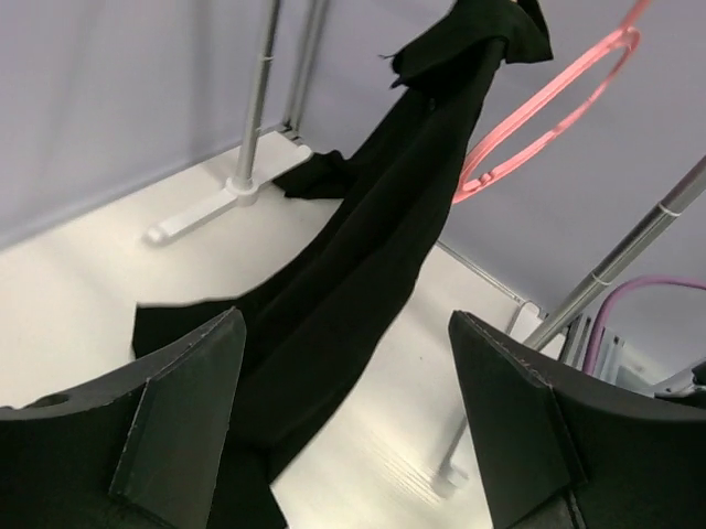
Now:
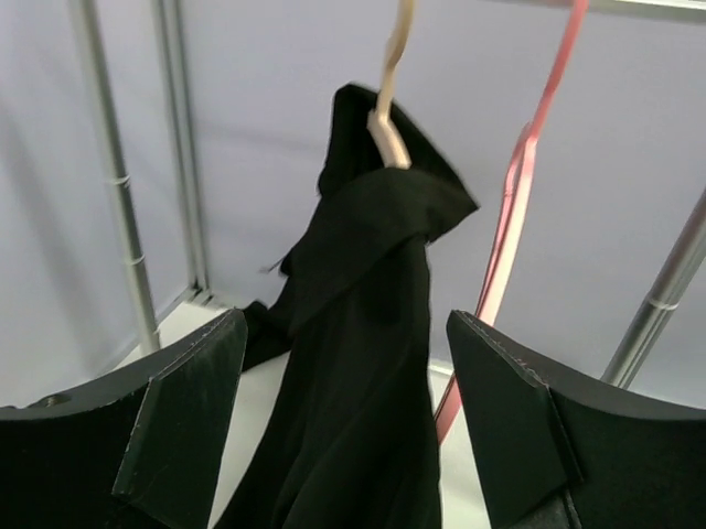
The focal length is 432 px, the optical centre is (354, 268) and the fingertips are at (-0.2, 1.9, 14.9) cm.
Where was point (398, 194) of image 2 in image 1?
[499, 11]
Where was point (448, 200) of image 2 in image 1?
[532, 34]
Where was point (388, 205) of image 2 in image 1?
[488, 18]
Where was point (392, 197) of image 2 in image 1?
[494, 13]
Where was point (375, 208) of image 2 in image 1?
[478, 19]
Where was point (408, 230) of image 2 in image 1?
[496, 32]
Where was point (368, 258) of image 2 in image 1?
[460, 49]
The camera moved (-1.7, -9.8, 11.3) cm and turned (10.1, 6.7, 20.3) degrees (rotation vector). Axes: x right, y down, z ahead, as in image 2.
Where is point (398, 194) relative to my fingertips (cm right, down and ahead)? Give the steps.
In image 1: (499, 11)
Lens distortion: small
Corrected for the turn = (499, 11) rotated by (-10.1, -6.7, -20.3) degrees = (361, 86)
Disparity in y = 86 - 194 = -108 px
Pixels from centre = 86 - 268 = -182 px
Depth = (focal length * move down - pixels from centre * move ahead) / disparity = (432 * (-9.8) - (-182) * 11.3) / (-108) = (-4233.6 - (-2056.6)) / (-108) = -2177 / (-108) = 20.2 cm
Right of the camera = (x - centre x) * depth / focal length = (398 - 354) * 20.2 / 432 = 2.1 cm
Down from the camera = (y - centre y) * depth / focal length = (194 - 268) * 20.2 / 432 = -3.5 cm
From the fingertips = (right, down, depth) - fingertips = (2.1, -3.5, 20.2) - (-0.2, 1.9, 14.9) = (2.3, -5.4, 5.3) cm
Is that point where the fingertips would close? no
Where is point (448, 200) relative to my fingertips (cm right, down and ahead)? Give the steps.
In image 1: (532, 34)
Lens distortion: small
Corrected for the turn = (532, 34) rotated by (-10.1, -6.7, -20.3) degrees = (396, 96)
Disparity in y = 96 - 200 = -104 px
Pixels from centre = 96 - 268 = -172 px
Depth = (focal length * move down - pixels from centre * move ahead) / disparity = (432 * (-9.8) - (-172) * 11.3) / (-104) = (-4233.6 - (-1943.6)) / (-104) = -2290 / (-104) = 22.0 cm
Right of the camera = (x - centre x) * depth / focal length = (448 - 354) * 22.0 / 432 = 4.8 cm
Down from the camera = (y - centre y) * depth / focal length = (200 - 268) * 22.0 / 432 = -3.5 cm
From the fingertips = (right, down, depth) - fingertips = (4.8, -3.5, 22.0) - (-0.2, 1.9, 14.9) = (5.0, -5.4, 7.1) cm
Is that point where the fingertips would close? no
